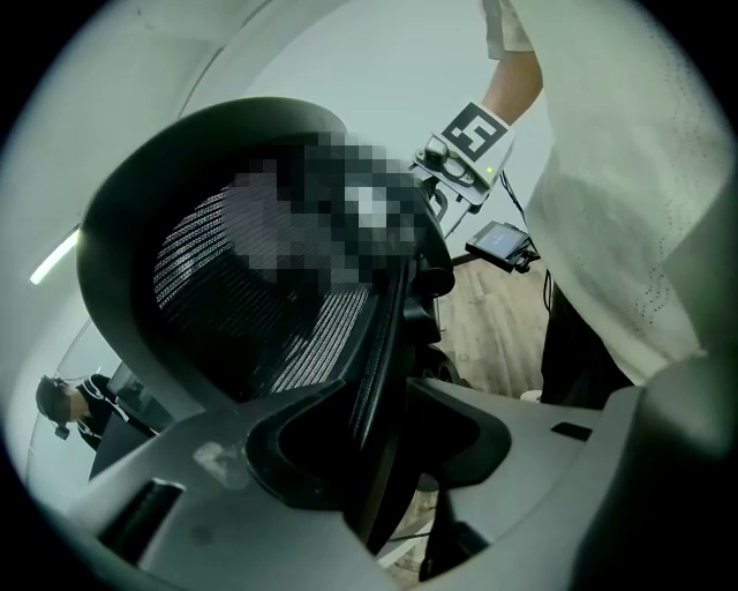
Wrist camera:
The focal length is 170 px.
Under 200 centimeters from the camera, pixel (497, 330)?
yes
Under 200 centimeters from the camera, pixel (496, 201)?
yes
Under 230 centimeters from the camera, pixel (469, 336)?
yes
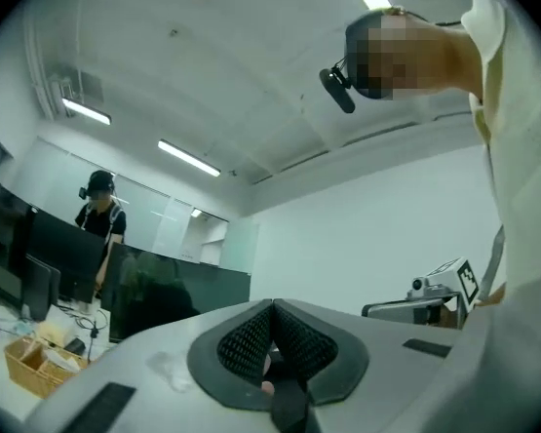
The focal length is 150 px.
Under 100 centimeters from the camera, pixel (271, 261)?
no
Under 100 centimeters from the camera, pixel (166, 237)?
no
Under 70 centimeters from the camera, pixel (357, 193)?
no
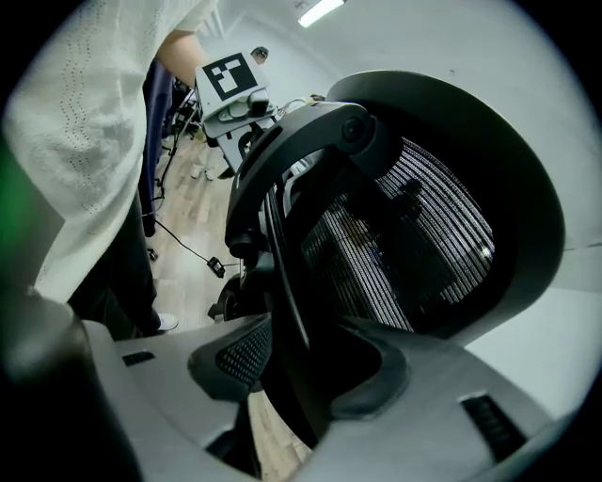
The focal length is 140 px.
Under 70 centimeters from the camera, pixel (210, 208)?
no
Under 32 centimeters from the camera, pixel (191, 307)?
no
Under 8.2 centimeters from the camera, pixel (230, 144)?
no
